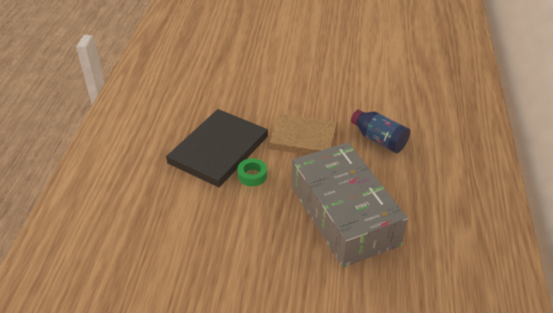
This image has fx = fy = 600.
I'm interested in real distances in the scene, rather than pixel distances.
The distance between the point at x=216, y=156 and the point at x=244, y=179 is 77 millimetres.
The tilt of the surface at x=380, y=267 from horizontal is 0°.
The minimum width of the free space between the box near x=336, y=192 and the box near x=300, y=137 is 39 millimetres.
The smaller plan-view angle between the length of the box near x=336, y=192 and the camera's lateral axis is 66°.
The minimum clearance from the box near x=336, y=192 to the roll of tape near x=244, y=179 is 50 millimetres.
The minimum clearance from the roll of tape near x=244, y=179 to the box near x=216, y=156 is 7 millimetres.
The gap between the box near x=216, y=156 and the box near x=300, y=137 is 11 millimetres.
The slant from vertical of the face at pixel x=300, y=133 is 90°.
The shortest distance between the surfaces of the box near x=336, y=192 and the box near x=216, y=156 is 108 millimetres.
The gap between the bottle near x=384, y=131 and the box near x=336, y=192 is 84 millimetres.
